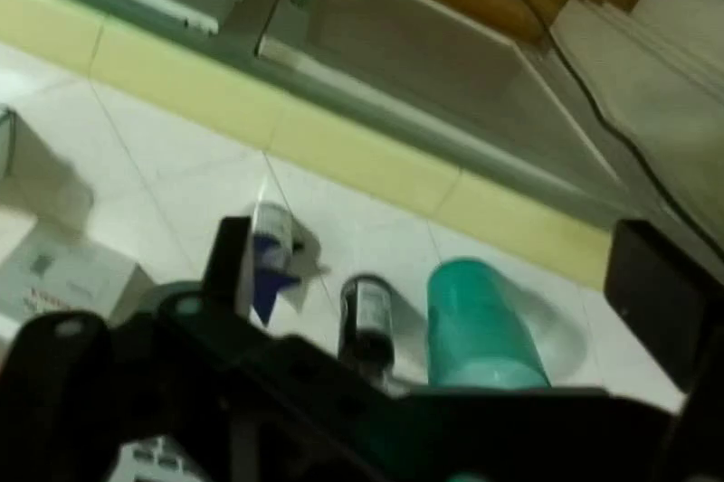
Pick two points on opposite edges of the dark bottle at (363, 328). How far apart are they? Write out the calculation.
Real size ≈ 5.5 cm
Edge pixels: (340, 328), (391, 328)
Apparent size = 391 - 340 = 51 px
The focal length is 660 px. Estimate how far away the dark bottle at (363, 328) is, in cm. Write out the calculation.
Distance from the camera = focal length * real size / apparent size = 660 * 5.5 / 51 = 71.2 cm
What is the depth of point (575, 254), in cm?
73.6
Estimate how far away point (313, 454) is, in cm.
8.1
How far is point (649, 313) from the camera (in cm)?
14.0
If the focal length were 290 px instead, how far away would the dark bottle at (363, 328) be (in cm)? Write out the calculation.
Distance from the camera = focal length * real size / apparent size = 290 * 5.5 / 51 = 31.3 cm
